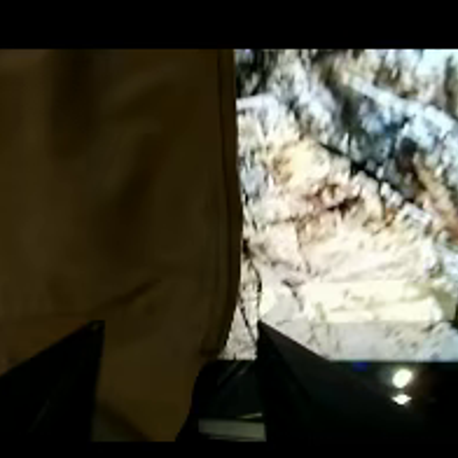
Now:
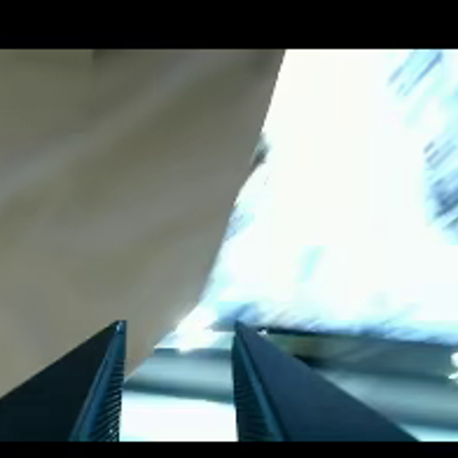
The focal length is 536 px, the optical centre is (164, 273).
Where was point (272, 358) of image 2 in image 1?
on the gripper
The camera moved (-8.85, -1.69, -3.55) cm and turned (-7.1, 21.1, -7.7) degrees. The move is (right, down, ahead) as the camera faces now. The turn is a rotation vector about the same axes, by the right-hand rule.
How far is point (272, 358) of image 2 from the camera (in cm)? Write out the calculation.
Same point in image 1: it moves with the camera, so can't triangulate
Depth ≈ 13.6 cm
